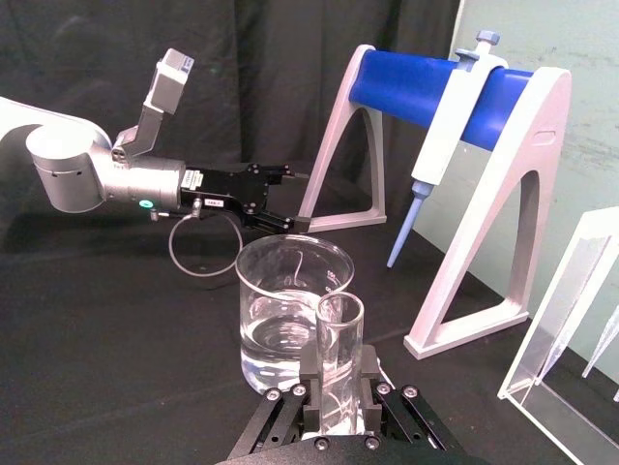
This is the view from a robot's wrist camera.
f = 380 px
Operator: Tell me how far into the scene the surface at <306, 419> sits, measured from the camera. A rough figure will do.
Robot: approximately 13 centimetres
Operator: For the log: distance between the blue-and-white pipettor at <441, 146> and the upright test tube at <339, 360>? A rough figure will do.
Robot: approximately 27 centimetres
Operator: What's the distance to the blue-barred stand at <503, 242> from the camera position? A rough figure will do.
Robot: approximately 85 centimetres
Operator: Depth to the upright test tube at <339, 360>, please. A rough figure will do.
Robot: approximately 13 centimetres
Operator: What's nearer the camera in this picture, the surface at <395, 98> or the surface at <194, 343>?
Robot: the surface at <194, 343>
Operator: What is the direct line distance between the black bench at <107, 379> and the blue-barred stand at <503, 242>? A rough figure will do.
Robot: approximately 81 centimetres
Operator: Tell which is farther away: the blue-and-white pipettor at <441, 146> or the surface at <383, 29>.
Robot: the surface at <383, 29>
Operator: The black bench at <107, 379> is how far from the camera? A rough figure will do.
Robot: approximately 34 centimetres
